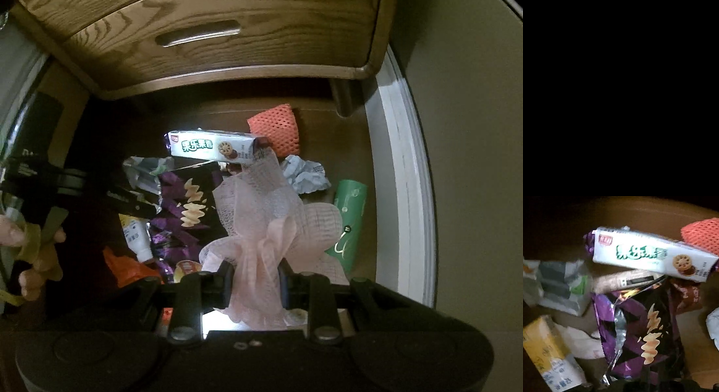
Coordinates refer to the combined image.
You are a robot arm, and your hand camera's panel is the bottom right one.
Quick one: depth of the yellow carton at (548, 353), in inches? That's 9.0 in.
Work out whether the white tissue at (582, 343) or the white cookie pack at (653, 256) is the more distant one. The white tissue, I'd say.
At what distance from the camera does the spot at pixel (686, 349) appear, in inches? The depth is 11.4 in.
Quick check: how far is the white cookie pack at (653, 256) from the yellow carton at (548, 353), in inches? ~6.9 in
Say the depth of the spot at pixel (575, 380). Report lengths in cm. Around 23.3 cm.
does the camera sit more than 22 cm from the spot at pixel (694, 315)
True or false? True.
